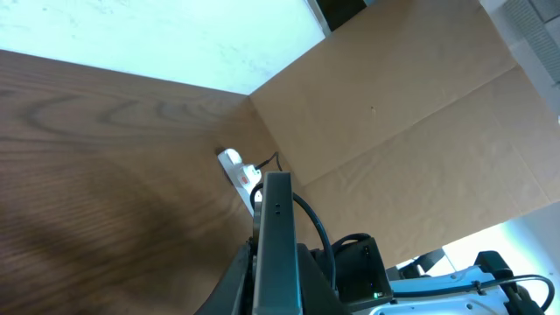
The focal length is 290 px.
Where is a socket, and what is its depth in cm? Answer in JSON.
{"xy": [234, 164], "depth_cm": 67.9}
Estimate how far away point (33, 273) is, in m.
0.278
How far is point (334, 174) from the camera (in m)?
1.046
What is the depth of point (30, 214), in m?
0.301
